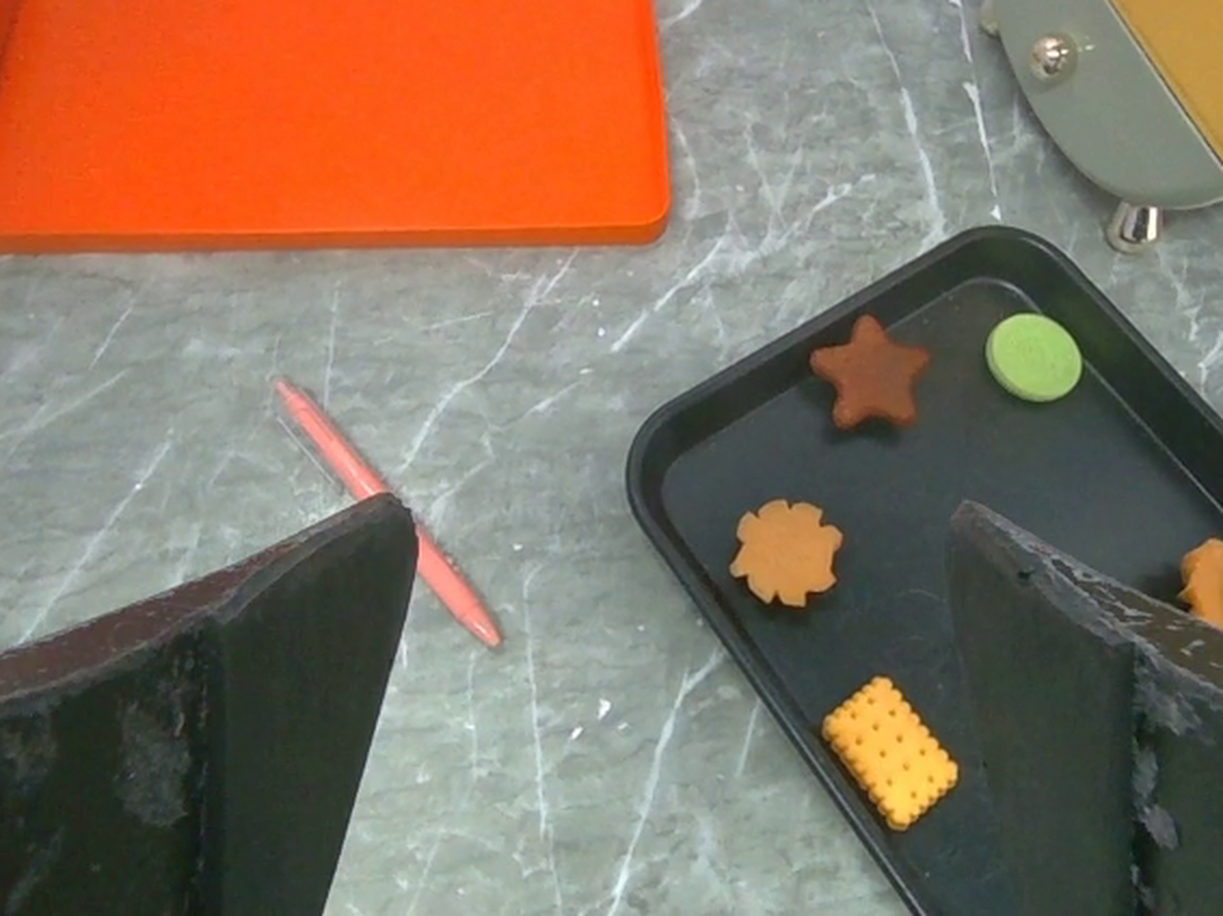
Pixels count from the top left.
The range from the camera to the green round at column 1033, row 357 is 431 mm.
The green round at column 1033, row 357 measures 44 mm across.
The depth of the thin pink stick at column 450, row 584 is 357 mm.
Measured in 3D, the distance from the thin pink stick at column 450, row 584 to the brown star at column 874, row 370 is 196 mm.
